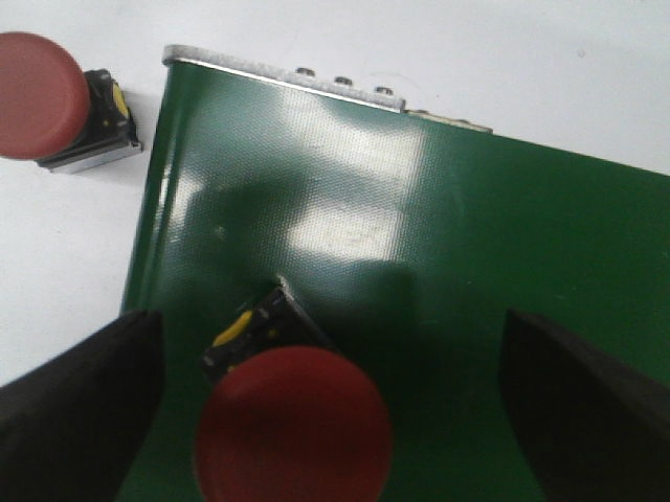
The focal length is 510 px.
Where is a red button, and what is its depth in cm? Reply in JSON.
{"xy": [45, 105], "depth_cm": 15.9}
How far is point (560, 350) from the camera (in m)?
0.089
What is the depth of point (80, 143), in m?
0.193
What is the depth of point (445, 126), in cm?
18.1
